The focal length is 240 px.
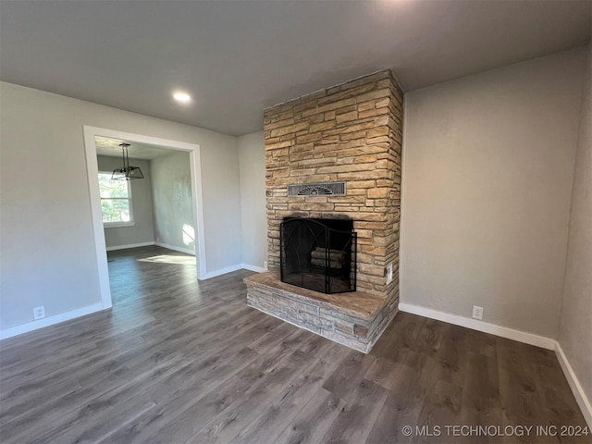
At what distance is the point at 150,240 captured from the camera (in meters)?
7.12

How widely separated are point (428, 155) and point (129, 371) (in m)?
3.34

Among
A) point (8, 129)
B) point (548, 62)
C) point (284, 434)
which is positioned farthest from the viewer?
point (8, 129)

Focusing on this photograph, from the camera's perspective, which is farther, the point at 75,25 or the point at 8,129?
the point at 8,129

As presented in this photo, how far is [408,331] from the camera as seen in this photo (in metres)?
2.36

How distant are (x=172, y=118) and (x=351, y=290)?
334 centimetres

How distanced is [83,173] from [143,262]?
296 cm

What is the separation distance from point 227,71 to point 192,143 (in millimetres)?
1925

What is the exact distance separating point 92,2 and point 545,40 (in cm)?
300

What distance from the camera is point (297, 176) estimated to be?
279cm

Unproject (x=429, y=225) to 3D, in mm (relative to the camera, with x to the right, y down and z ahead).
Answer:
(1432, 35, 2545)

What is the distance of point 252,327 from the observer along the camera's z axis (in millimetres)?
2471

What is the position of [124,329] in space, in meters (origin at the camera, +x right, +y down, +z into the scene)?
(-1.78, 1.12, 2.47)

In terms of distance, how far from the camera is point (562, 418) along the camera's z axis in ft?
4.66

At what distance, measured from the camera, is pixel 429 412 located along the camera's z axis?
1.48 m

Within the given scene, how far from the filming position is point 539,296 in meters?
2.06

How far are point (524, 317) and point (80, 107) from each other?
16.4 feet

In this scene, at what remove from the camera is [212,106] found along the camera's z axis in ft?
9.61

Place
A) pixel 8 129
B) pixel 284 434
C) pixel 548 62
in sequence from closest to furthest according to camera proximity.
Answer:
pixel 284 434, pixel 548 62, pixel 8 129

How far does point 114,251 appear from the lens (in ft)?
20.6

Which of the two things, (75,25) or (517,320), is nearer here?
(75,25)

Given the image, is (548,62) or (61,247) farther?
(61,247)

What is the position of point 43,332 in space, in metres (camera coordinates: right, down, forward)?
(-2.58, 1.13, 2.43)
